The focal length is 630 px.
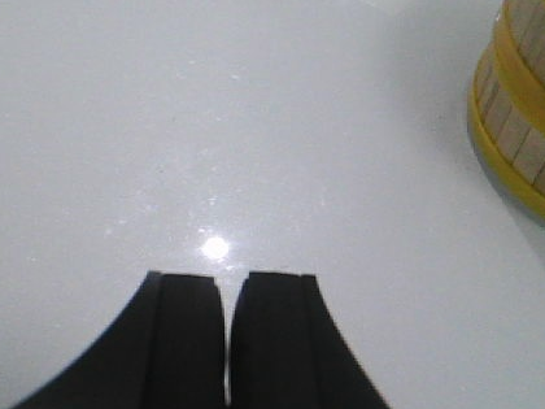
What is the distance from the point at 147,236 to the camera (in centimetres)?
37.8

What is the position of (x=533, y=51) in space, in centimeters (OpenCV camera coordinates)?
(14.1, -8.3, 35.3)

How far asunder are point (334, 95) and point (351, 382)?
1.251 ft

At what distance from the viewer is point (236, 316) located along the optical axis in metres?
0.101

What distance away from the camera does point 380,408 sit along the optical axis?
83 mm

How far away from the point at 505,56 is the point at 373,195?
112 millimetres

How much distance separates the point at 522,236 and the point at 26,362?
0.289 m

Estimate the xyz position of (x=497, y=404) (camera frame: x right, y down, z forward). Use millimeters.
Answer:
(111, 99, 331)

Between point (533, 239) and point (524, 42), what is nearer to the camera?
point (524, 42)

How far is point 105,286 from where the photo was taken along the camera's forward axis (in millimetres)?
359

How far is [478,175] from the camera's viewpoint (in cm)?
41.6

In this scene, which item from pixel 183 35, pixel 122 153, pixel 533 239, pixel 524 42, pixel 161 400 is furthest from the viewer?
pixel 183 35

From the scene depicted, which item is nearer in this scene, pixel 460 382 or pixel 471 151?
pixel 460 382

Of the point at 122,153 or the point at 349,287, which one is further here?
the point at 122,153

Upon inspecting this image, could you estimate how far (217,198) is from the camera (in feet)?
1.304

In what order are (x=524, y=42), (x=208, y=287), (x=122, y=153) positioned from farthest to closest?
1. (x=122, y=153)
2. (x=524, y=42)
3. (x=208, y=287)

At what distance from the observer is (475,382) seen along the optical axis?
1.107ft

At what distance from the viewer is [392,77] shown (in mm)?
466

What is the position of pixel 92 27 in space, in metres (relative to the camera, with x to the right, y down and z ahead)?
(-0.141, -0.138, 0.486)

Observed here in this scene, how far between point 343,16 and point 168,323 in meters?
0.447

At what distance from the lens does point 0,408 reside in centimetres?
31.8

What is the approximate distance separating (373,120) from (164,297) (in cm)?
35.7

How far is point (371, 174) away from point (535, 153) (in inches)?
3.71
